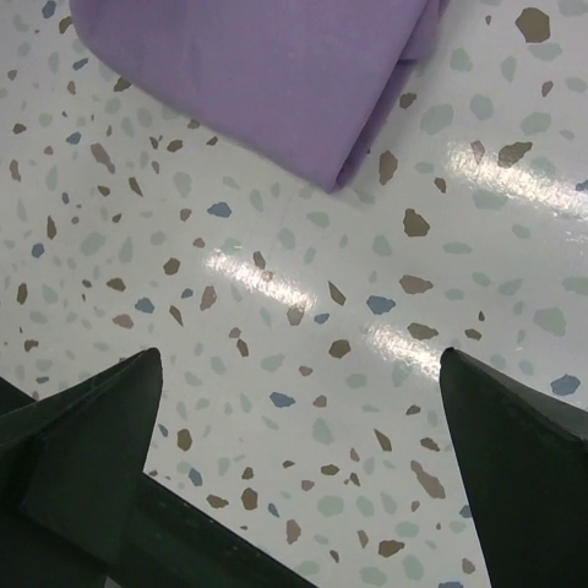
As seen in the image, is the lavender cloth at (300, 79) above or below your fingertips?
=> Above.
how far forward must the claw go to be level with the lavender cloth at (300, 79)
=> Roughly 21.2 centimeters.
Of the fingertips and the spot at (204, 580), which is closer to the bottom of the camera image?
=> The spot at (204, 580).
